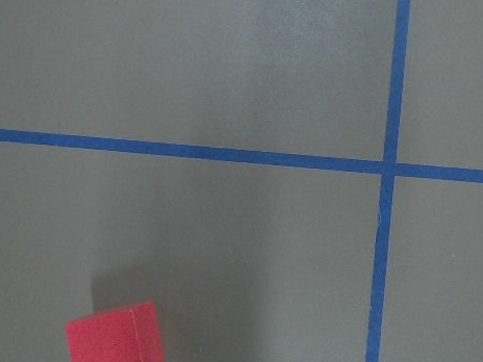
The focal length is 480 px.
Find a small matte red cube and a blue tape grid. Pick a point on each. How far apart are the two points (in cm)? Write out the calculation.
Small matte red cube: pixel (115, 344), depth ≈ 33.2 cm
Blue tape grid: pixel (388, 167), depth ≈ 37.8 cm
Difference in the image plane ≈ 23.8 cm
Depth difference = 37.8 - 33.2 = 4.6 cm
Straight-line distance = √(difference in the image plane² + depth difference²) = √(23.8² + 4.6²) = 24.2 cm
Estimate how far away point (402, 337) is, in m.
0.372
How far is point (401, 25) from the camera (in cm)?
38.3
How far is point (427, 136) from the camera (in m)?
0.378
